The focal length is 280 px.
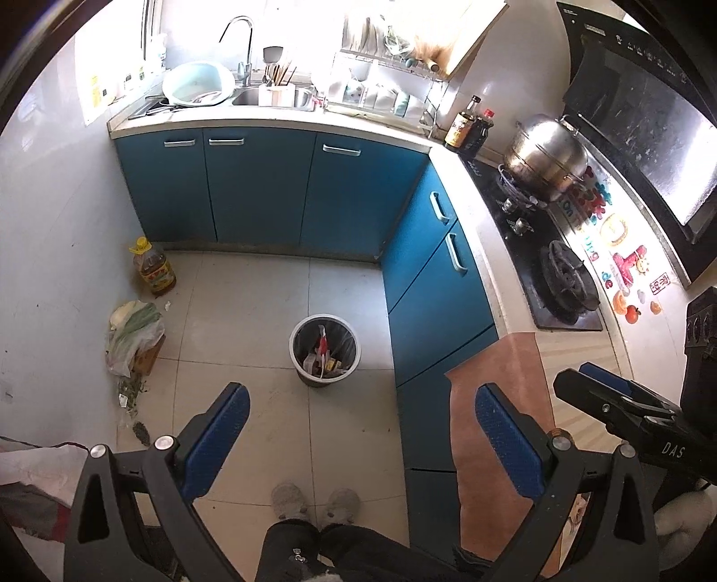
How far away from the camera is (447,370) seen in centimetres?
75.2

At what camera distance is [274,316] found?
117.3cm

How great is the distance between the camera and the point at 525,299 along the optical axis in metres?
0.56

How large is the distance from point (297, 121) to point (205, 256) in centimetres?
83.3

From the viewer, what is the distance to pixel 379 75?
826 millimetres

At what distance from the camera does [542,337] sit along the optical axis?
502 millimetres

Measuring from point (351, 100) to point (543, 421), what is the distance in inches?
42.95

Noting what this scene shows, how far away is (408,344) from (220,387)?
767 mm

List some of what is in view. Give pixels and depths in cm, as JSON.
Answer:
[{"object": "gas stove", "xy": [551, 260], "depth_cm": 63.3}, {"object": "dark scrap", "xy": [141, 432], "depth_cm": 73.0}, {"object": "orange mat", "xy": [464, 418], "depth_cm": 60.7}, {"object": "yellow-capped oil bottle", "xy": [155, 267], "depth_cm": 91.0}, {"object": "steel pot", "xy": [545, 157], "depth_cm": 65.0}, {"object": "white-rimmed trash bin", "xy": [292, 348], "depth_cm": 87.0}]

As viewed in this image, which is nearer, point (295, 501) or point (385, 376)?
point (295, 501)

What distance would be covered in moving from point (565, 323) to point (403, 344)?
63.0 centimetres

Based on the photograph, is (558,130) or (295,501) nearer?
(558,130)

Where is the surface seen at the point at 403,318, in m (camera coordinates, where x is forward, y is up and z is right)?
(1.092, -0.051, 0.169)

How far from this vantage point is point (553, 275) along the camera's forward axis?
0.63 meters

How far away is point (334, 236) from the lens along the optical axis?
124.2 centimetres

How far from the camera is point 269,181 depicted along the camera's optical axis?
935 mm

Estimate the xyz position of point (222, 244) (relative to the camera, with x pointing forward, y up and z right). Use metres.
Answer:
(1.192, 0.302, -0.682)

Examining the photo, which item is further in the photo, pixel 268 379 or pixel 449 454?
pixel 268 379
